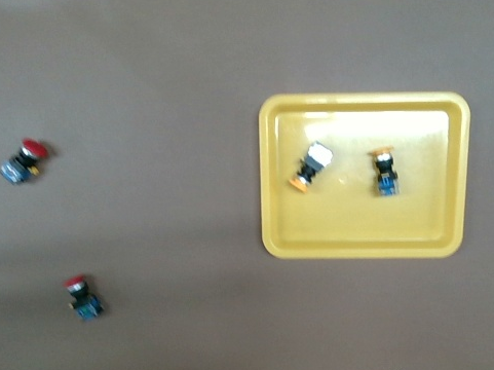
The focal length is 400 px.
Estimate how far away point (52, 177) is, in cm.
69.6
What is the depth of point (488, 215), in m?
0.671
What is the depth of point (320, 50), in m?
0.635
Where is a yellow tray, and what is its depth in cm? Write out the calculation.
Pixel: (342, 219)
Edge pixels: (261, 177), (465, 174)
Size in the image = sqrt((465 - 261)^2 + (177 - 174)^2) = 204 px
Actual size ≈ 33.4 cm
Distance from the camera = focal length * actual size / size in the image = 400 * 33.4 / 204 = 65.5 cm
